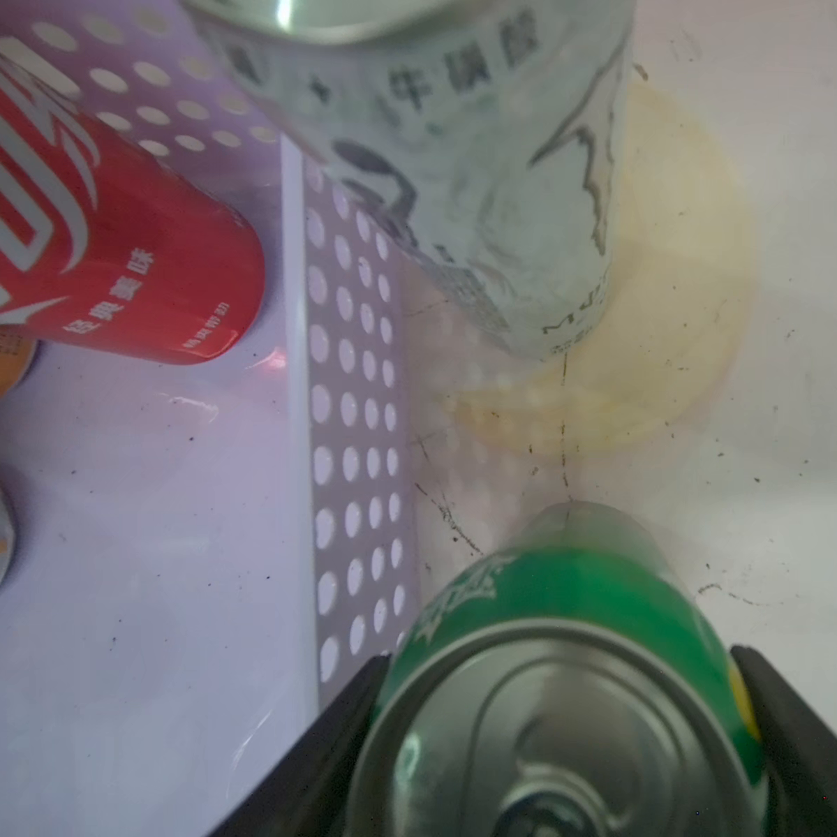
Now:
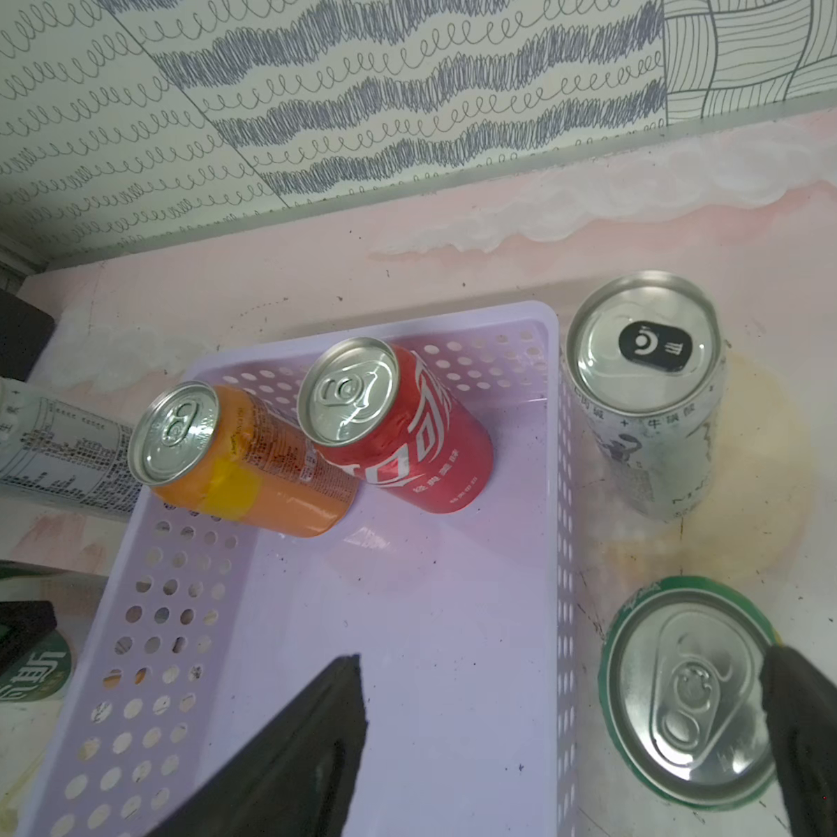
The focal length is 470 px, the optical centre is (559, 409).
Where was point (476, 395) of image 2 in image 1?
[221, 161]
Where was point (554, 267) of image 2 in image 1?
out of view
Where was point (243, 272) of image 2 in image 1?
out of view
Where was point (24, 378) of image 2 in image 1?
out of view
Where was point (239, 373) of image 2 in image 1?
out of view
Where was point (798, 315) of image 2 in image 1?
[752, 24]
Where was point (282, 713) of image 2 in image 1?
on the gripper
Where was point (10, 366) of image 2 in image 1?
out of view
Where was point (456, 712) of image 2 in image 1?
[247, 645]
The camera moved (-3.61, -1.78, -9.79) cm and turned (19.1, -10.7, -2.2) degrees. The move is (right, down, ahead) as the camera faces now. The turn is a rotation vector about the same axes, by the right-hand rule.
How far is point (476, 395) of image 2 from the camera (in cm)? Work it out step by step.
Match in image 1: (221, 161)
Lens distortion: small, but non-square pixels can throw off triangulation
Estimated depth: about 32.9 cm
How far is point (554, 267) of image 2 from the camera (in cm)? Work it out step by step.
Match in image 1: out of view, so can't triangulate
Estimated depth: about 37.7 cm
